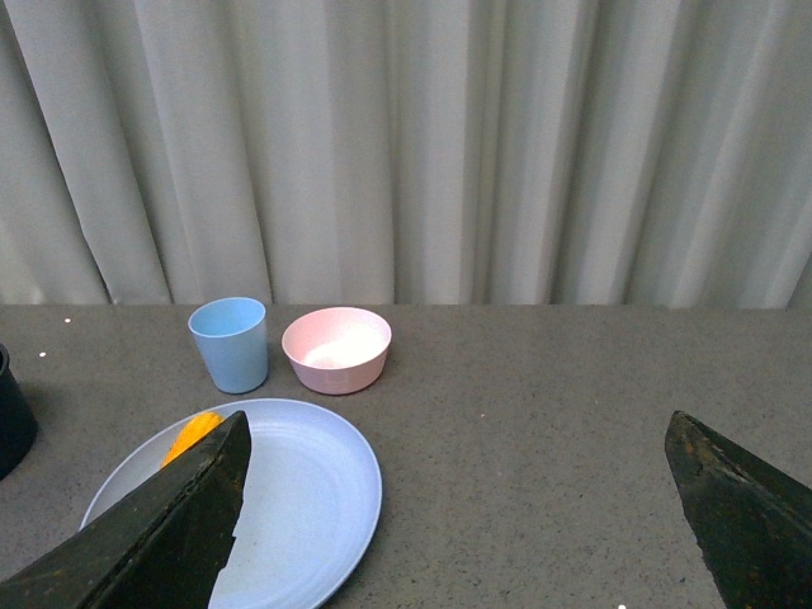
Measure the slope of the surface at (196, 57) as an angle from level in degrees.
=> 87
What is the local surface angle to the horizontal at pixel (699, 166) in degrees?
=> 90
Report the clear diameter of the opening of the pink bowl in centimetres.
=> 11.8
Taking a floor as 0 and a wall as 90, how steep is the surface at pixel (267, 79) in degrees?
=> 89
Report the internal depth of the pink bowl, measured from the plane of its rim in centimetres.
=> 4.4
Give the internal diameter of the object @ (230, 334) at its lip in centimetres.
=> 7.5
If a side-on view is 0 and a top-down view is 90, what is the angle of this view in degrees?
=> 29
